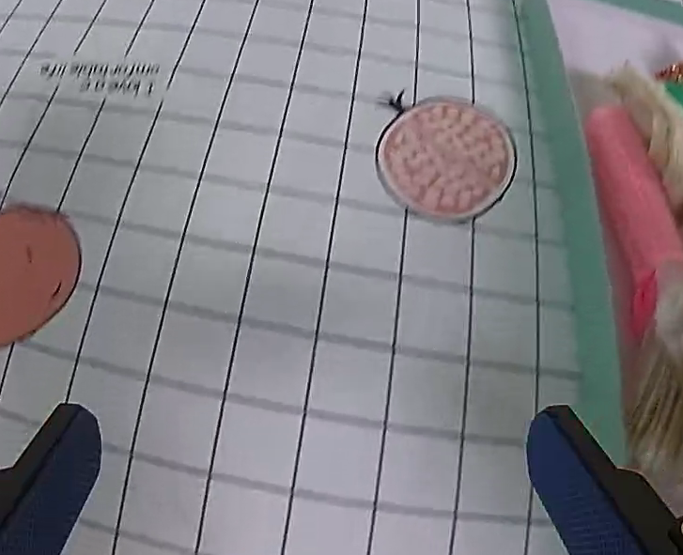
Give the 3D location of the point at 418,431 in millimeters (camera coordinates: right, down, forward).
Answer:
(29, 58, 212)

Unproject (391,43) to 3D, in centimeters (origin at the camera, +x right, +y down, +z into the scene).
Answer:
(2.8, -12.5, 29.0)

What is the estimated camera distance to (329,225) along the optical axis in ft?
0.796

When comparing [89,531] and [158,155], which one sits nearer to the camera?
[89,531]

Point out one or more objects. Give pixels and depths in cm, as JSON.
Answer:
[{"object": "green-rimmed tray", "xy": [567, 173], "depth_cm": 26.2}]

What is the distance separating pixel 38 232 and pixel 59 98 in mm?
76

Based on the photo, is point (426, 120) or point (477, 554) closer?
point (477, 554)

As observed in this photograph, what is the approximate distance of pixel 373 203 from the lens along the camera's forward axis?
250mm

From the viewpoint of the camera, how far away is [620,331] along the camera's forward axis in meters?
0.238

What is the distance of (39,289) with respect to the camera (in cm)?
21.3

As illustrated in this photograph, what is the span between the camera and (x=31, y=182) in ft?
0.760

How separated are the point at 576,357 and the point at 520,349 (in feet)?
0.090

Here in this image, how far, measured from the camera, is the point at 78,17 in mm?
274

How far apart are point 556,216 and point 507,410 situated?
0.098 m

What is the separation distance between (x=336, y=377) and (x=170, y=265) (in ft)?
0.264

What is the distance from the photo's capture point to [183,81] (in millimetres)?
264

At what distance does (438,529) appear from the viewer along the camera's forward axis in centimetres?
19.8
